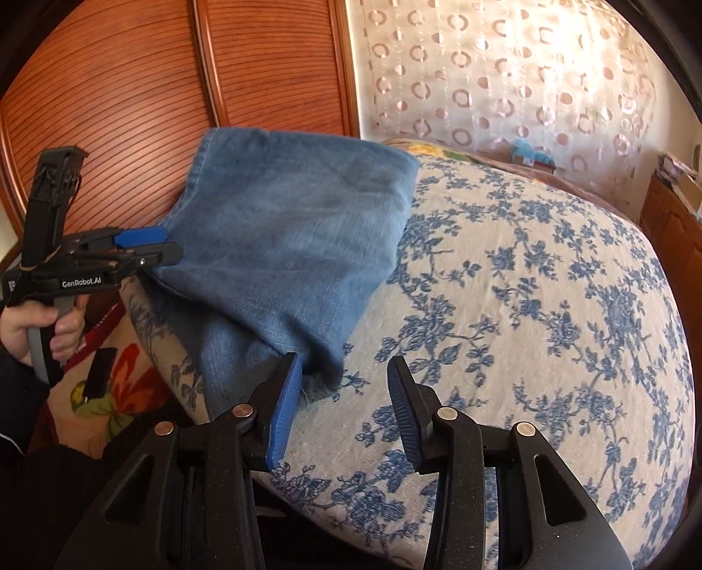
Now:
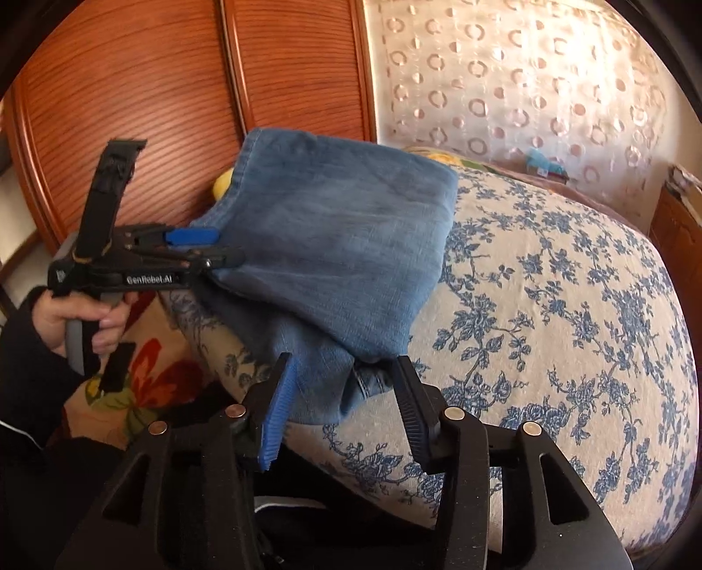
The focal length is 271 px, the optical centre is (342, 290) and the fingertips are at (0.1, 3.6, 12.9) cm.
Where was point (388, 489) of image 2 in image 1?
[317, 512]
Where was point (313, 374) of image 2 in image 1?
[239, 383]
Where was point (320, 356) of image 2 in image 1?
[246, 363]
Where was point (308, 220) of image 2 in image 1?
[256, 219]
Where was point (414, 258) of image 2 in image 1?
[360, 254]
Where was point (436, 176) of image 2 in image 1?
[393, 163]
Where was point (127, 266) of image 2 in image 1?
[62, 270]
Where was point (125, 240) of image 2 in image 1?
[72, 246]
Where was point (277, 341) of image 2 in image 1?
[205, 347]
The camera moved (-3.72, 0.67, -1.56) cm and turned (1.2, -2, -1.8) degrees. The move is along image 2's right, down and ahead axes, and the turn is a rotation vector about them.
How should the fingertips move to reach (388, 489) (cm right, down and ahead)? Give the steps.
Same point in image 1: (317, 512)
Lens distortion: too large to triangulate
Depth by eye ≈ 11.4 cm
Right of the camera ≈ 2.4 cm
Down from the camera ≈ 10.5 cm
From the fingertips = (right, down, depth) - fingertips = (2.4, 10.5, 11.4) - (0.1, 3.6, 12.9) = (2.3, 6.9, -1.5) cm
Would closing now pinch that exact spot? no
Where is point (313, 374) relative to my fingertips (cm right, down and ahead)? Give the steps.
Same point in image 1: (239, 383)
Lens distortion: too large to triangulate
Depth by eye ≈ 15.0 cm
Right of the camera ≈ -1.7 cm
Down from the camera ≈ 4.8 cm
From the fingertips = (right, down, depth) - fingertips = (-1.7, 4.8, 15.0) - (0.1, 3.6, 12.9) = (-1.8, 1.2, 2.1) cm
Would closing now pinch that exact spot? no
